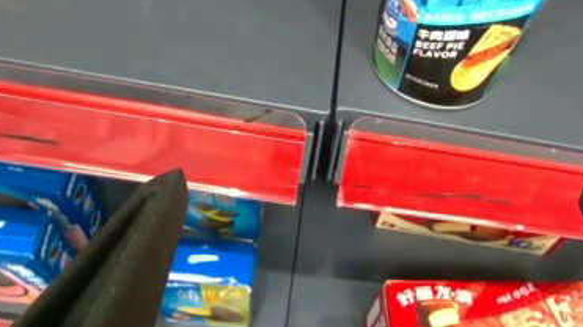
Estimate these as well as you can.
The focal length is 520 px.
depth at point (564, 63) (cm): 26.8
measured depth of point (538, 91) (cm): 25.5
distance from point (0, 77) to point (478, 88) (cm): 21.7
